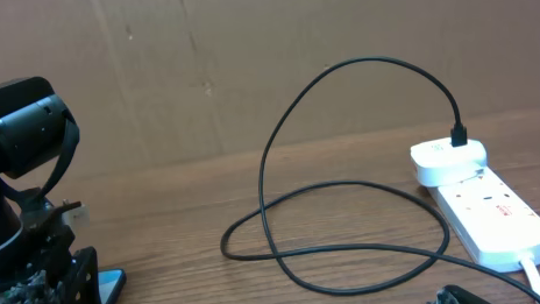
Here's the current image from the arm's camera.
Based on this photo, what's the distance between point 155,75 and point 338,86? In cm, please. A rough figure will do. Use a full sentence.
distance from point 155,75 to point 338,86 is roughly 29cm
How far is point 275,206 from me, looking through this camera? In cm, please. A rough figure will do. Use a full sentence.
Relative to the camera, point 275,206 sits at a depth of 47cm.
quick q: point 295,289 under 40cm from the cam?
yes
I want to know how far point 76,2 is from point 296,245. In cm, please. A rough figure will do. Use a full sentence.
From point 76,2 to point 296,245 it is 50cm.
Which one is closer to the lens, point 76,2 or point 475,175, in this image? Use a full sentence.
From the camera's viewpoint, the closer of point 76,2 and point 475,175 is point 475,175.
Is point 296,245 nearer to the camera than point 338,86, or the other way round? Use a full sentence.
Between point 296,245 and point 338,86, the nearer to the camera turns out to be point 296,245.
